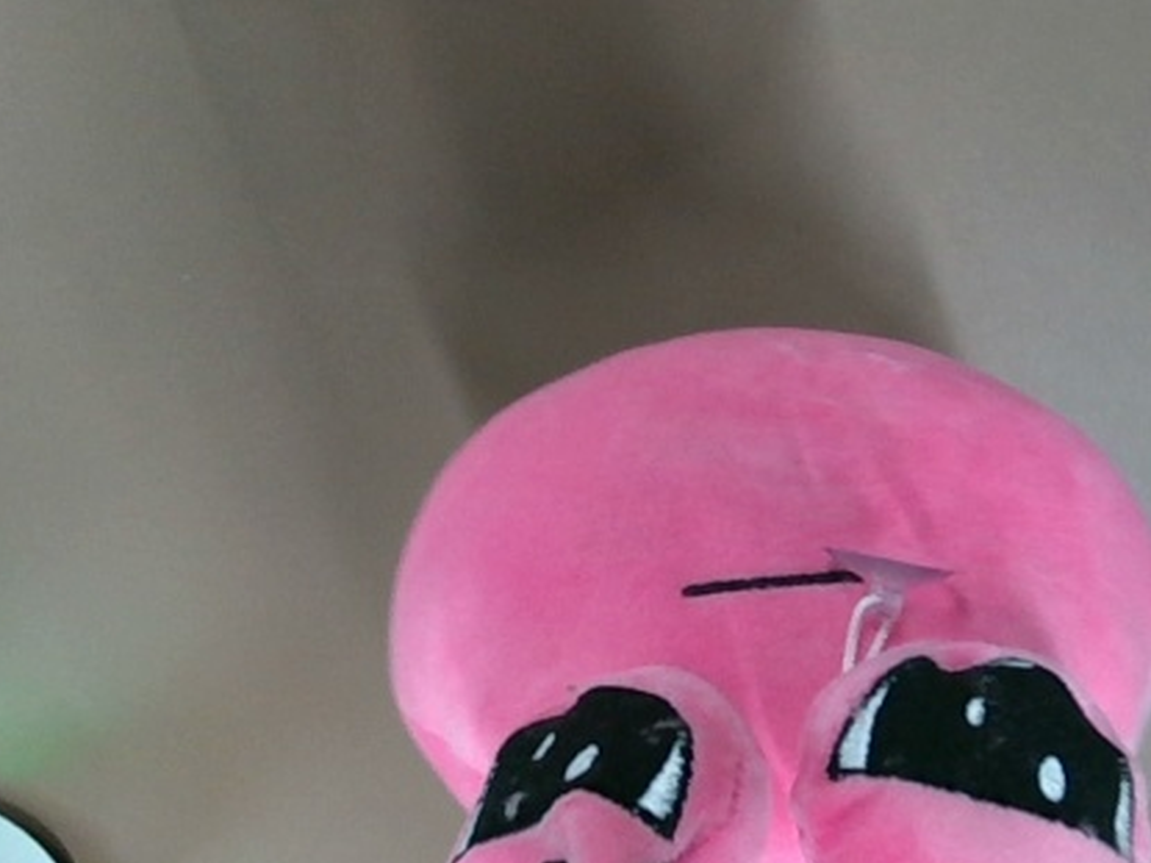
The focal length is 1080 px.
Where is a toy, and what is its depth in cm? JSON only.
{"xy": [786, 617], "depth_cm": 20.0}
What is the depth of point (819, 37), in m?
0.425
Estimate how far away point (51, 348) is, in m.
0.520
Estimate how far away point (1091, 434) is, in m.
0.441
